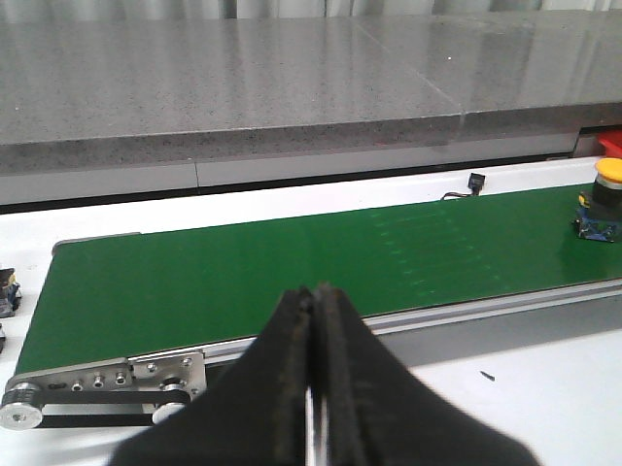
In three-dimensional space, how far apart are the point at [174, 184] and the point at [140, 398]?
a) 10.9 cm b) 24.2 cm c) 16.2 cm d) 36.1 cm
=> d) 36.1 cm
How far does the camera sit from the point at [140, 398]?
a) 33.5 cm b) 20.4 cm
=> a) 33.5 cm
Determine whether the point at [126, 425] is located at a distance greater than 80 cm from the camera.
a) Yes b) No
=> b) No
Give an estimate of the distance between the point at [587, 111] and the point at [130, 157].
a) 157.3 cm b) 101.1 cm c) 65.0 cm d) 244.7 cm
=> c) 65.0 cm
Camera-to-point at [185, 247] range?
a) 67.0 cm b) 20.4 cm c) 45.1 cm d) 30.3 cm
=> c) 45.1 cm
